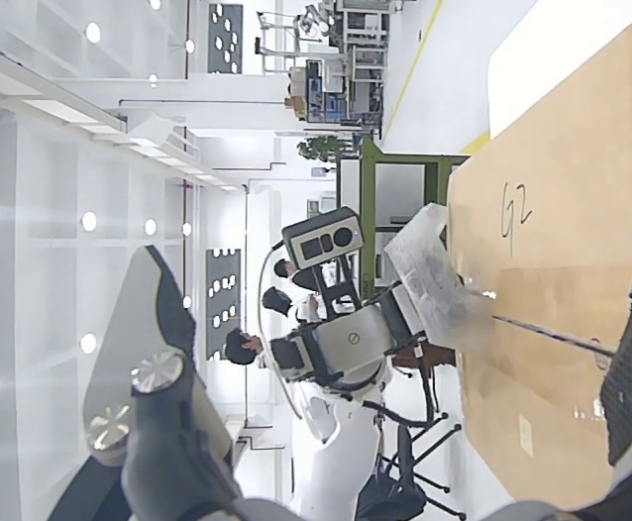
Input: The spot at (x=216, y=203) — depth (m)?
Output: 6.69
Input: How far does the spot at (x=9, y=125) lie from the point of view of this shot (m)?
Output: 4.72
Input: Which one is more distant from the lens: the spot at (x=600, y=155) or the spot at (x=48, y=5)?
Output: spot at (x=48, y=5)
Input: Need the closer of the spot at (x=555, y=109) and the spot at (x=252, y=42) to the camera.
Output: spot at (x=555, y=109)
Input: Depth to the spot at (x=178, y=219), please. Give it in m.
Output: 6.91
